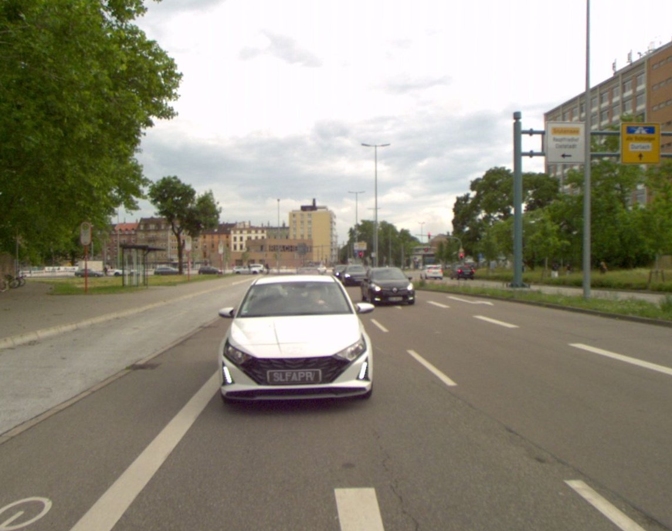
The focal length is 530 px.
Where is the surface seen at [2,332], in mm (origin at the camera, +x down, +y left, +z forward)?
(1555, 7771, 11875)

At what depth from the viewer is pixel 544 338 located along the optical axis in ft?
38.2

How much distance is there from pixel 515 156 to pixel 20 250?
139 ft

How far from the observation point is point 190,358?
10.2m

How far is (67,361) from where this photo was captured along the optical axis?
31.8 feet

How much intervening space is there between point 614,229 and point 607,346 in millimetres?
46741

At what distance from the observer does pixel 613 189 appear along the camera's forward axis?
54203mm

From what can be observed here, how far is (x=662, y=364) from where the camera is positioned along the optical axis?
8711 mm

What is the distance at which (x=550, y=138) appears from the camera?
75.3 feet

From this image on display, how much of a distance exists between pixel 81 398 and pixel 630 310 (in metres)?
13.4

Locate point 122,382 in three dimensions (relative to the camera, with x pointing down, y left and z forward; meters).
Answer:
(1.85, 3.39, 8.18)

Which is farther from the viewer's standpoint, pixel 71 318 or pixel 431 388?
pixel 71 318

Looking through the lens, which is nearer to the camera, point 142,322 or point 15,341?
point 15,341

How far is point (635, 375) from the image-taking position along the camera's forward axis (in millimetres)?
7914

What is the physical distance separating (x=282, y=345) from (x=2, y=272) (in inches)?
1223

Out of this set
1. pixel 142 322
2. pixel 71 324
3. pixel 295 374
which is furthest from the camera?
pixel 142 322

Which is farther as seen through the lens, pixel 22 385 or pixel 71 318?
pixel 71 318

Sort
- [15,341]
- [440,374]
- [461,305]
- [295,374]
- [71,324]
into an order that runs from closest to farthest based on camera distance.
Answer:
1. [295,374]
2. [440,374]
3. [15,341]
4. [71,324]
5. [461,305]

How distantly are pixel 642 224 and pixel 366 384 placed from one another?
99.2 feet

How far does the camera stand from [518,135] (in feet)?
75.0

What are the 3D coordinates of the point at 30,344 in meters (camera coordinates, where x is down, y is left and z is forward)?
(1.72, 6.68, 11.17)

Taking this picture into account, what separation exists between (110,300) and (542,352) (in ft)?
60.3

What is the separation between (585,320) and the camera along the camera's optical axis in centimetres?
1493
